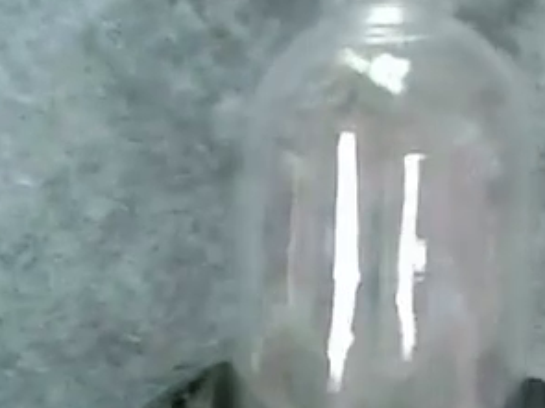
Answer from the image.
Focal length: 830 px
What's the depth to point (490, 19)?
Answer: 15.0 centimetres.
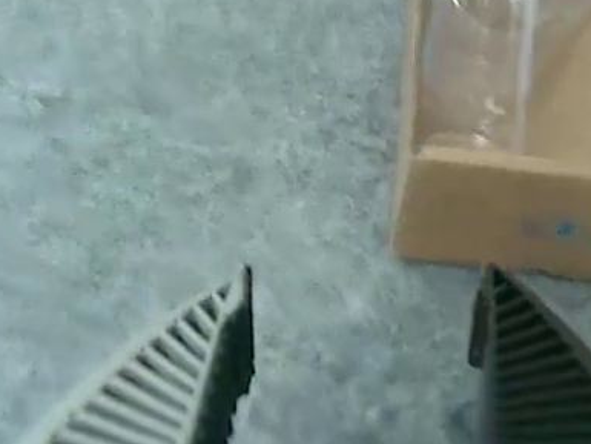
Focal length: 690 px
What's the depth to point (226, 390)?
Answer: 10.8 centimetres.
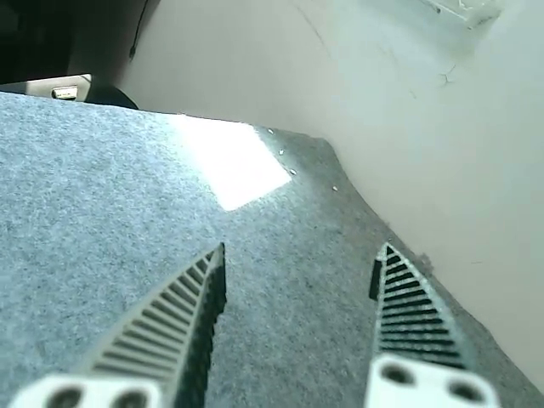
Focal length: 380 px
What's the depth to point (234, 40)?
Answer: 88.6 centimetres.
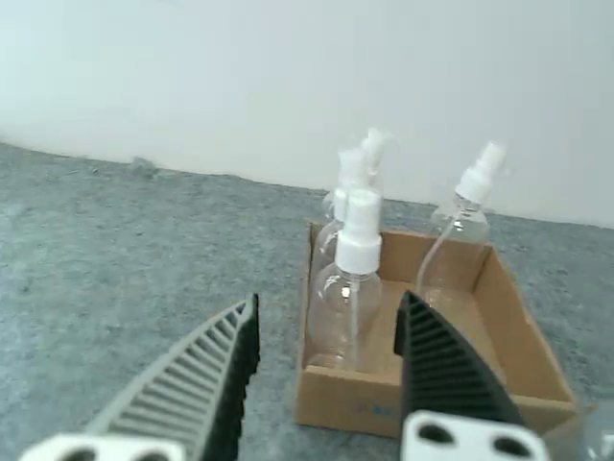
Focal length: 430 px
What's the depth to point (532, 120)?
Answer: 46.9 centimetres.
